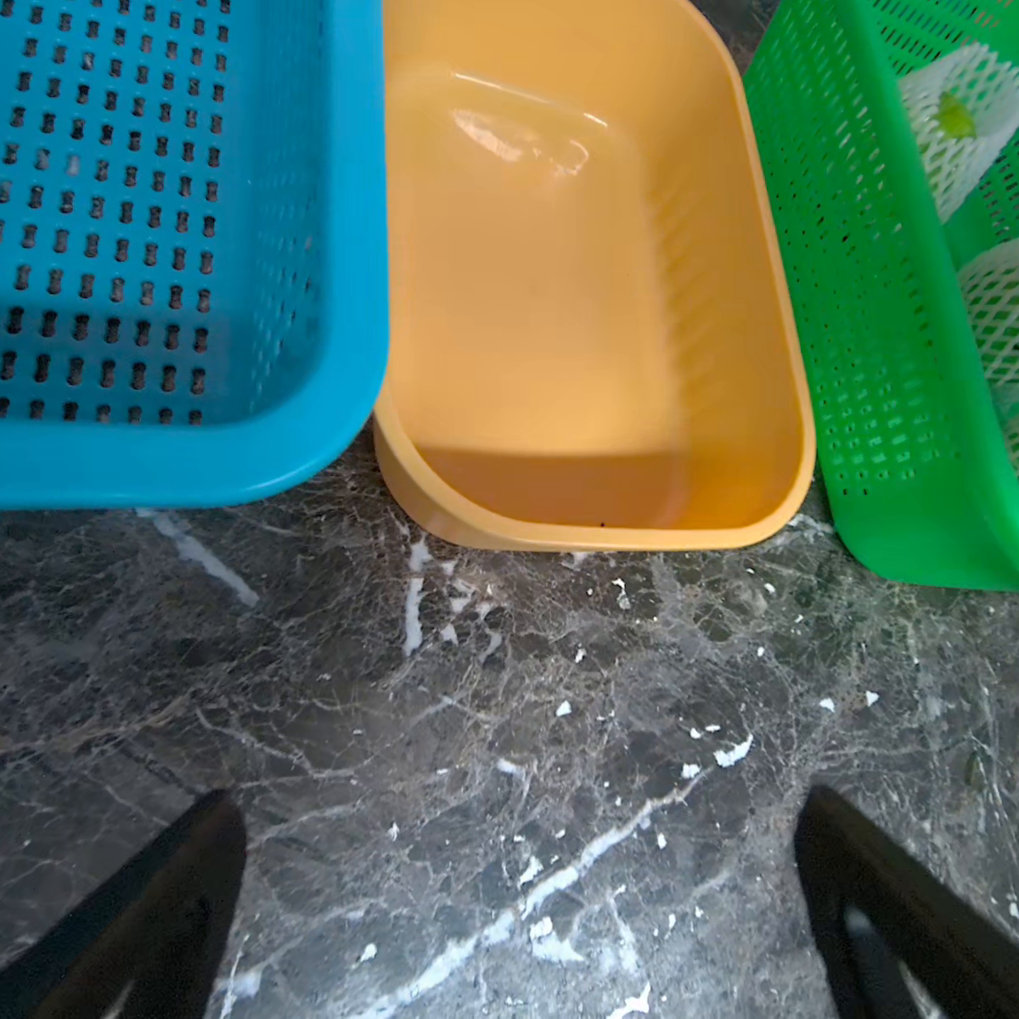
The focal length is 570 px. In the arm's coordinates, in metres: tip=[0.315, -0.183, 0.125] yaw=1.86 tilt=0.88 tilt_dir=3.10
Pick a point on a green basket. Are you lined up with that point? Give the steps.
Green basket: pixel (933, 515)
Where the gripper would land if it went straight down: (395, 768)
Error right in the image ≈ 0.198 m
Error up in the image ≈ 0.085 m
Image right, in the arm's axes = (cos(yaw), sin(yaw)) = (cos(1.86), sin(1.86)) = (-0.285, 0.958)
Image up, in the arm's axes = (-sin(yaw), cos(yaw)) = (-0.958, -0.285)
Move = error right · image right + error up · image up = 0.198 · (-0.285, 0.958) + 0.085 · (-0.958, -0.285) = (-0.138, 0.165) m
New position = tip + move = (0.315, -0.183) + (-0.138, 0.165) = (0.177, -0.018) m
Length of the move = √((-0.138)² + 0.165²) = 0.215 m
Lined up (within 0.02 m)? 0.215 ≥ 0.02, so no
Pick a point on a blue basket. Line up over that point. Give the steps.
Blue basket: pixel (50, 210)
Where the gripper would land if it went straight down: (395, 768)
Error right in the image ≈ -0.132 m
Error up in the image ≈ 0.170 m
Image right, in the arm's axes = (cos(yaw), sin(yaw)) = (cos(1.86), sin(1.86)) = (-0.285, 0.958)
Image up, in the arm's axes = (-sin(yaw), cos(yaw)) = (-0.958, -0.285)
Move = error right · image right + error up · image up = -0.132 · (-0.285, 0.958) + 0.170 · (-0.958, -0.285) = (-0.125, -0.175) m
New position = tip + move = (0.315, -0.183) + (-0.125, -0.175) = (0.190, -0.358) m
Length of the move = √((-0.125)² + (-0.175)²) = 0.215 m
Lined up before moving (within 0.02 m)? 0.215 ≥ 0.02, so no
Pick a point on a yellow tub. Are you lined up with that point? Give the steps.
Yellow tub: pixel (593, 412)
Where the gripper would land if it went straight down: (395, 768)
Error right in the image ≈ 0.078 m
Error up in the image ≈ 0.134 m
Image right, in the arm's axes = (cos(yaw), sin(yaw)) = (cos(1.86), sin(1.86)) = (-0.285, 0.958)
Image up, in the arm's axes = (-sin(yaw), cos(yaw)) = (-0.958, -0.285)
Move = error right · image right + error up · image up = 0.078 · (-0.285, 0.958) + 0.134 · (-0.958, -0.285) = (-0.151, 0.037) m
New position = tip + move = (0.315, -0.183) + (-0.151, 0.037) = (0.164, -0.146) m
Length of the move = √((-0.151)² + 0.037²) = 0.155 m
Lined up (within 0.02 m)? 0.155 ≥ 0.02, so no
